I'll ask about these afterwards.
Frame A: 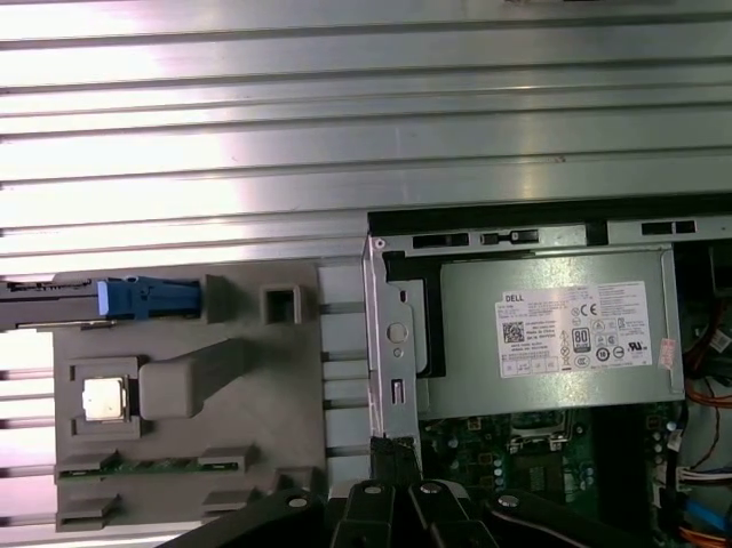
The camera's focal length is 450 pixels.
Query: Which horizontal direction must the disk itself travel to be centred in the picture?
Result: right
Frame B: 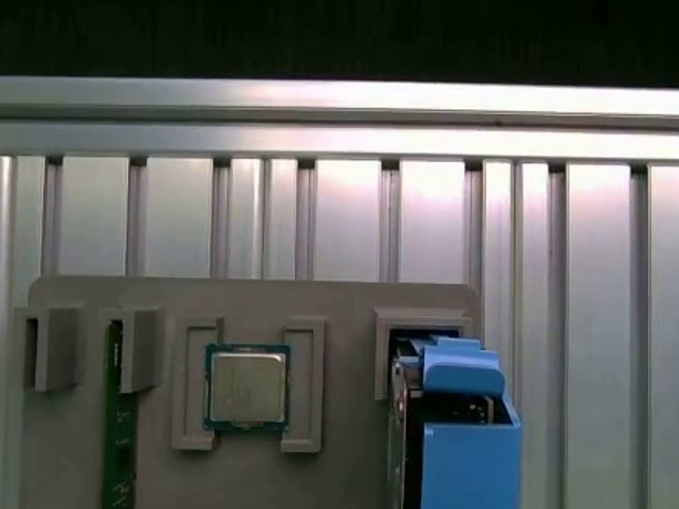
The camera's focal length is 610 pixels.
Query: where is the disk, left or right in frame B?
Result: right
